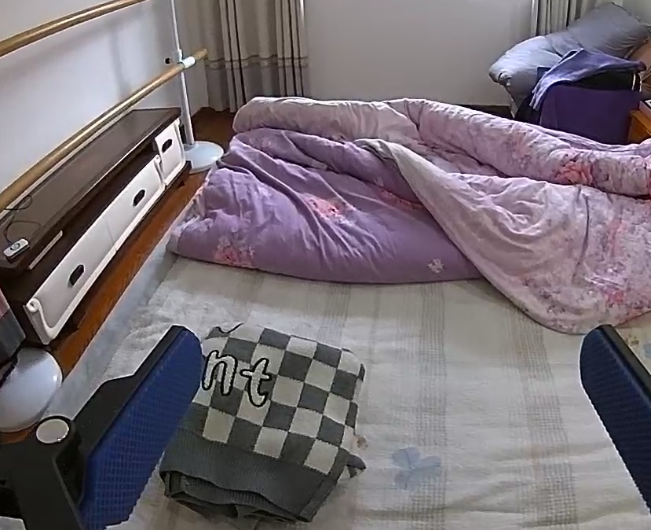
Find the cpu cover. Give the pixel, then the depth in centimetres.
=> This photo doesn't show any cpu cover.
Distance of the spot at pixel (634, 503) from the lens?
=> 58 cm
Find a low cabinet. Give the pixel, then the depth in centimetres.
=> (100, 200), 188 cm
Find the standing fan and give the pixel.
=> I can't tell, because I don't see any standing fan.
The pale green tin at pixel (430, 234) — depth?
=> No pale green tin in view, so I can't say.
